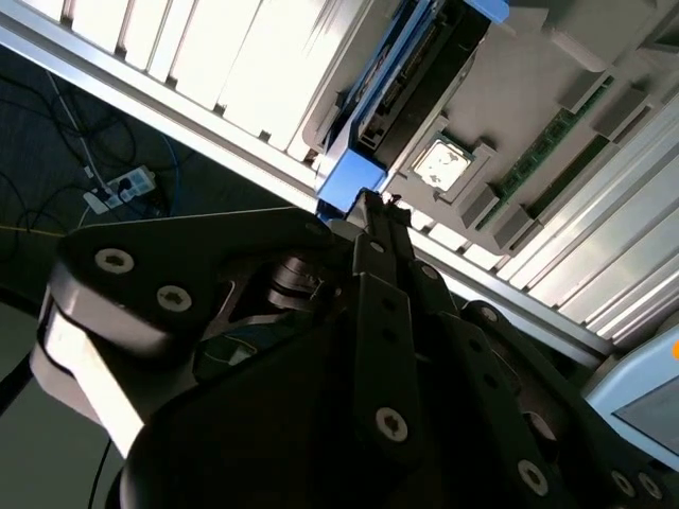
the surface at [327, 335] distance from the surface at [92, 198] = 139 centimeters
range the disk at pixel [350, 174] to the holder at pixel [510, 106] = 19 centimeters
distant one of the disk at pixel [350, 174], the holder at pixel [510, 106] = the holder
sensor-to-chip at pixel [440, 165] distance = 32 centimeters
the surface at [92, 198] depth from viewpoint = 125 centimeters
the surface at [157, 60] z distance from camera = 31 centimeters
depth at the surface at [327, 335] = 9 centimeters
the surface at [566, 227] camera distance = 36 centimeters
